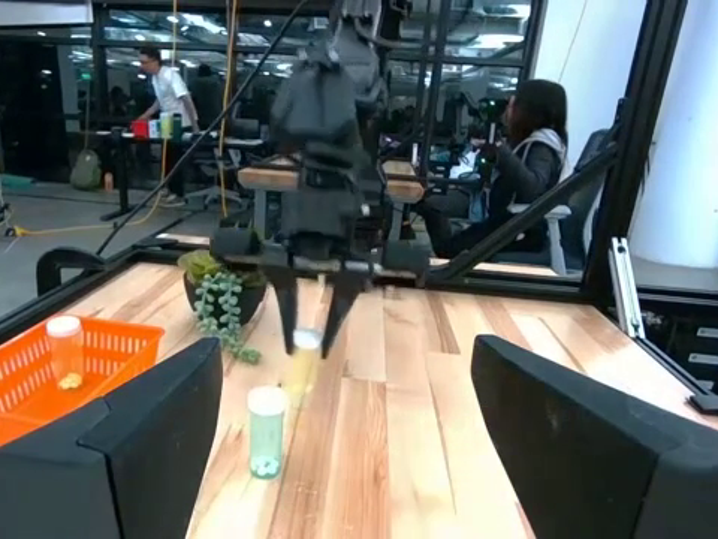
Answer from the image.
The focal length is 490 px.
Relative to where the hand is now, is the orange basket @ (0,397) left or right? left
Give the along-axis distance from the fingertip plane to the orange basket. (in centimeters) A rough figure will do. 23 cm
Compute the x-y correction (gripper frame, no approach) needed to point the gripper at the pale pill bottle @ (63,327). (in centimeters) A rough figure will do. left 23 cm and down 13 cm
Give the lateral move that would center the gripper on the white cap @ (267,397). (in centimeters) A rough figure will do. left 4 cm
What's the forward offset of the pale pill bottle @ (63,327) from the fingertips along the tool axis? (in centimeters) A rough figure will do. 28 cm
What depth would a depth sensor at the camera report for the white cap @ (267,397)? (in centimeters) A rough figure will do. 34 cm
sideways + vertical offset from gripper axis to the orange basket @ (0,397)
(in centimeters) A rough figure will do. left 26 cm and down 17 cm
